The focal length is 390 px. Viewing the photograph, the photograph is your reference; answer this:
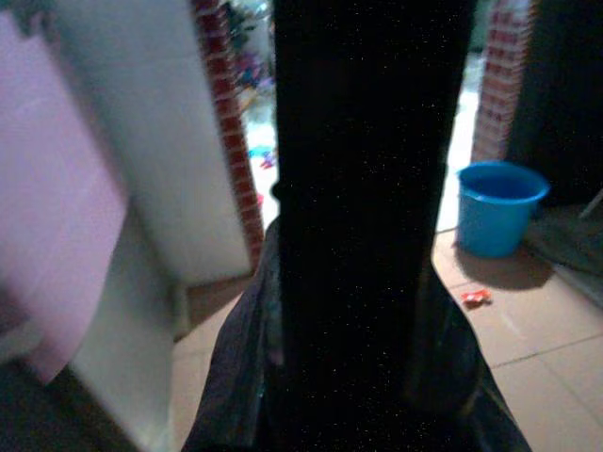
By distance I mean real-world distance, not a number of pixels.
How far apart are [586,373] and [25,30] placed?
1298 millimetres

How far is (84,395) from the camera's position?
55.2cm

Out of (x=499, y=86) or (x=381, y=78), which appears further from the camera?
(x=499, y=86)

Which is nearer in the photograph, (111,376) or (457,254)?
(111,376)

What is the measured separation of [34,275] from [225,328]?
0.53 meters

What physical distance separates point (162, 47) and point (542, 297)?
112.2 cm

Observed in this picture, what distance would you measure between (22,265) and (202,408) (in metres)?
0.53

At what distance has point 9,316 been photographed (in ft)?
1.41

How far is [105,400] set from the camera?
0.60m

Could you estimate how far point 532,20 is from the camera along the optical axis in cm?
102.3

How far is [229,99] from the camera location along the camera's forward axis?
92.4cm

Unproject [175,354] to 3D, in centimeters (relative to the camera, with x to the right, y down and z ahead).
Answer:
(-32.9, 32.8, 96.9)

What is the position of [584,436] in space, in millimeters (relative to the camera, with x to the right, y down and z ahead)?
(560, 426, 774)

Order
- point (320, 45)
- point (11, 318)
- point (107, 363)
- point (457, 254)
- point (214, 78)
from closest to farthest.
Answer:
point (320, 45) < point (11, 318) < point (107, 363) < point (214, 78) < point (457, 254)

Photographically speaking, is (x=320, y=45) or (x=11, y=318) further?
(x=11, y=318)

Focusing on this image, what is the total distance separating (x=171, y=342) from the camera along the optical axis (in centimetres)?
100.6

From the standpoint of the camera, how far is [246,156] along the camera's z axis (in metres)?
1.01

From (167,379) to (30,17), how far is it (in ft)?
2.54

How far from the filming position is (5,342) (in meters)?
0.42

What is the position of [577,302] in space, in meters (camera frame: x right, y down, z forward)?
(0.704, 0.202, 0.994)

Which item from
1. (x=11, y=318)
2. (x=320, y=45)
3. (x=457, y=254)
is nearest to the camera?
(x=320, y=45)

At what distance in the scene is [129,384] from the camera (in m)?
0.70

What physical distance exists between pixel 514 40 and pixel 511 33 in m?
0.03
